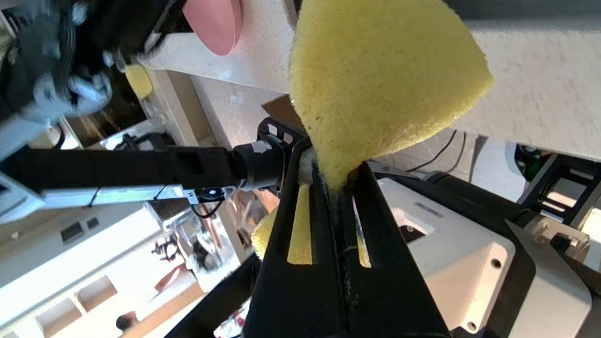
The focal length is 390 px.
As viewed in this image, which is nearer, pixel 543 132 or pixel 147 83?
pixel 543 132

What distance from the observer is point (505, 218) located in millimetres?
521

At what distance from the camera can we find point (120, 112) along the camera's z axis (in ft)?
4.607

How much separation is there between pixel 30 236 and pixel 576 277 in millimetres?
3752

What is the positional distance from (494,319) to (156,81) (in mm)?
1157

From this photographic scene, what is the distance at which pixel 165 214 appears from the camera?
54.74 inches

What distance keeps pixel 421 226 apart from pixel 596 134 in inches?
8.54

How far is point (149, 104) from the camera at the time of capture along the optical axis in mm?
1392

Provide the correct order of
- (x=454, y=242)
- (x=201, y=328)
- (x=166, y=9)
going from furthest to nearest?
(x=454, y=242)
(x=201, y=328)
(x=166, y=9)

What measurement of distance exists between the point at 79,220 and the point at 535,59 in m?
3.650

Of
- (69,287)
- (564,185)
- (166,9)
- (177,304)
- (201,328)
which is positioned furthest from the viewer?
(177,304)

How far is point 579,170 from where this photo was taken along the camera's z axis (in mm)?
882

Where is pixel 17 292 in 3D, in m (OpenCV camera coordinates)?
(-2.183, 0.951, 2.916)

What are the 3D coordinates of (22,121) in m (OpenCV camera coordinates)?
(-0.240, -0.041, 0.326)

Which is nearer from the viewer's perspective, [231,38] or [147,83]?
[231,38]

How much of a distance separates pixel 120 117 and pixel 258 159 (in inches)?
37.15

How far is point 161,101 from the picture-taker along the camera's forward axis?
4.296 ft

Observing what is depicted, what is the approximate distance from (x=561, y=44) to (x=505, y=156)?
2.950ft

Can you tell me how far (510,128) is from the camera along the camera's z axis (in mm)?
343

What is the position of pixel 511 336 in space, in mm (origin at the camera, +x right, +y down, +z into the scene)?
(238, 189, 444)

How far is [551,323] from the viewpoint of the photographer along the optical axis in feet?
1.327

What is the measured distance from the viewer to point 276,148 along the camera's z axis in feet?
2.351

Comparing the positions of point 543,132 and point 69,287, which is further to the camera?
point 69,287
